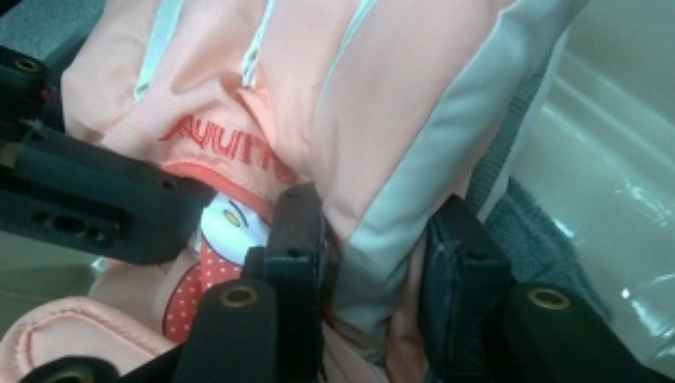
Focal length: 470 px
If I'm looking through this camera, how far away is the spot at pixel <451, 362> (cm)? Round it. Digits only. 8
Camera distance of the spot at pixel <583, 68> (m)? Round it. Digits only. 0.19
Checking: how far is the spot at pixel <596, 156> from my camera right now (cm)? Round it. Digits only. 18
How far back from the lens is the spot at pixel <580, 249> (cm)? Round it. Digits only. 18
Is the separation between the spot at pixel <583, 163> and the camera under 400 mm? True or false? true
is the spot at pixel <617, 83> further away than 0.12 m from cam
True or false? true
